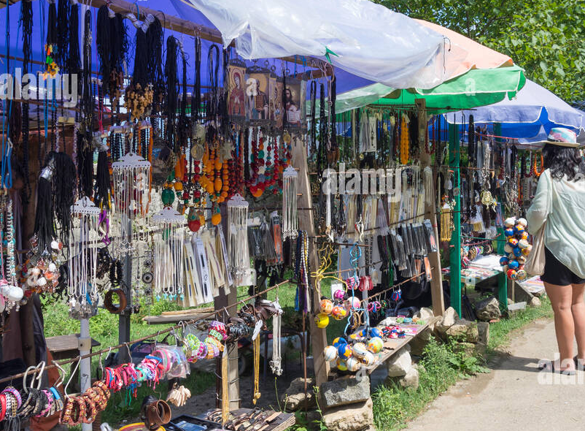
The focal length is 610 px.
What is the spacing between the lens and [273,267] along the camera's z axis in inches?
182

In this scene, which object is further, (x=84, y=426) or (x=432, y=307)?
(x=432, y=307)

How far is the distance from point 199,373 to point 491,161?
443 centimetres

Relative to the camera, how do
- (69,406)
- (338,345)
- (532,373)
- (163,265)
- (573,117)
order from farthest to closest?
(573,117) > (532,373) > (338,345) > (163,265) > (69,406)

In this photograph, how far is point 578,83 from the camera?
10.8 metres

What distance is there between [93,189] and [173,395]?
4.04 feet

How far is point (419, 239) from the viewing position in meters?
5.81

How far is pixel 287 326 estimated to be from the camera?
6.67 meters

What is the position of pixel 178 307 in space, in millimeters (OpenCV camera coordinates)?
(-916, 752, 5132)

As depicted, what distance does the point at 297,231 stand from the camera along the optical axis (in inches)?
170

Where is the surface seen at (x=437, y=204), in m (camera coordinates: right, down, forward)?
(1.50, -0.12, 6.23)

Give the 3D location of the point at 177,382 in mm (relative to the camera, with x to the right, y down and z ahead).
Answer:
(-660, 972, 3671)

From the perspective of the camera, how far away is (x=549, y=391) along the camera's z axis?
517cm

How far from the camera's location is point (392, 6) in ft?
32.4

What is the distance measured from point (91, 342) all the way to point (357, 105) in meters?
2.62

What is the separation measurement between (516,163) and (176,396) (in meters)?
6.86

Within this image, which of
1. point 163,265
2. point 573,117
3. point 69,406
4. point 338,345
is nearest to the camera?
point 69,406

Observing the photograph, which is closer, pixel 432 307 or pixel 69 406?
pixel 69 406

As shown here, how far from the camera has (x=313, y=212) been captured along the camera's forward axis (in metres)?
4.46

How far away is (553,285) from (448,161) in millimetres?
1840

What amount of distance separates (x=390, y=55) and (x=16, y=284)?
2.35 metres

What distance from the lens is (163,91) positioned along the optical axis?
3.37m

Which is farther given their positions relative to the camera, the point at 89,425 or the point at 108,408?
the point at 108,408
